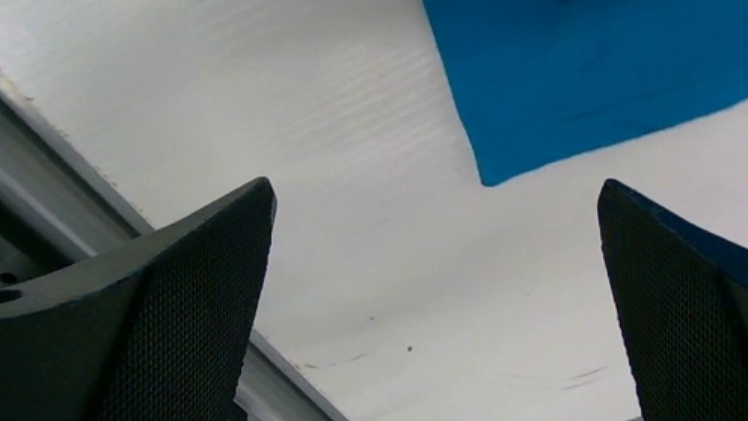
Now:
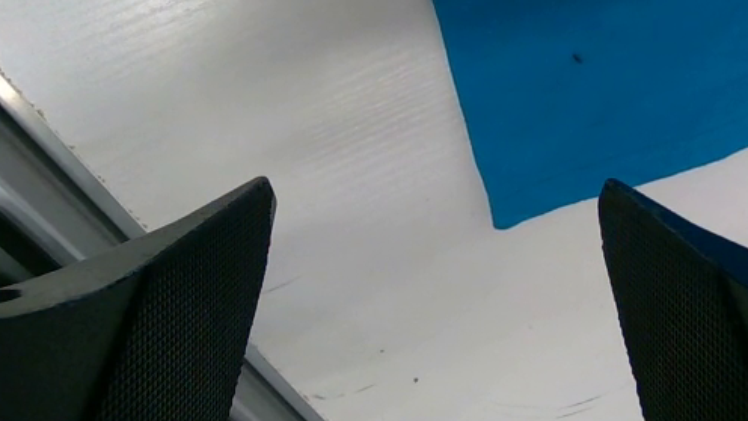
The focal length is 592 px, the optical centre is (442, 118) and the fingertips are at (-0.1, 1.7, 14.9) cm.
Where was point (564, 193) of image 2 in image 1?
[555, 147]
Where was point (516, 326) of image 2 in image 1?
[512, 291]
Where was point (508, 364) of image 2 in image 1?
[506, 332]
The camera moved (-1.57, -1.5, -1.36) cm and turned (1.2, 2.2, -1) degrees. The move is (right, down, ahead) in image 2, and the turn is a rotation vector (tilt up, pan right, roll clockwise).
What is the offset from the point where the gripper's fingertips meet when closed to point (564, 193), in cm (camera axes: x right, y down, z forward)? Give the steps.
Same point in image 1: (555, 147)
Lens distortion: small
Without the rotation = (555, 147) rotated by (-1.2, -2.2, 1) degrees = (531, 161)
Shift in x = 531 - 564 = -33 px
Pixels from centre = 531 - 442 = 89 px
Depth = (focal length · move right - pixels from centre · move ahead) / shift = (592 · (-1.57) - 89 · (-1.36)) / (-33) = (-929.44 - (-121.04)) / (-33) = -808.4 / (-33) = 24.5 cm
Right of the camera = (x - centre x) · depth / focal length = (564 - 442) · 24.5 / 592 = 5.0 cm
Down from the camera = (y - centre y) · depth / focal length = (193 - 118) · 24.5 / 592 = 3.1 cm
From the fingertips = (right, down, depth) - fingertips = (5.0, 3.1, 24.5) - (-0.1, 1.7, 14.9) = (5.1, 1.4, 9.6) cm
Between the fingers? no
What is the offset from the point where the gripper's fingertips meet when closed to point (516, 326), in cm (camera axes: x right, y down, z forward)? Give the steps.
Same point in image 1: (512, 291)
Lens distortion: small
Without the rotation = (512, 291) rotated by (-1.2, -2.2, 1) degrees = (486, 305)
Shift in x = 486 - 516 = -30 px
Pixels from centre = 486 - 442 = 44 px
Depth = (focal length · move right - pixels from centre · move ahead) / shift = (592 · (-1.57) - 44 · (-1.36)) / (-30) = (-929.44 - (-59.84)) / (-30) = -869.6 / (-30) = 29.0 cm
Right of the camera = (x - centre x) · depth / focal length = (516 - 442) · 29.0 / 592 = 3.6 cm
Down from the camera = (y - centre y) · depth / focal length = (326 - 118) · 29.0 / 592 = 10.2 cm
From the fingertips = (right, down, depth) - fingertips = (3.6, 10.2, 29.0) - (-0.1, 1.7, 14.9) = (3.7, 8.5, 14.1) cm
Between the fingers? no
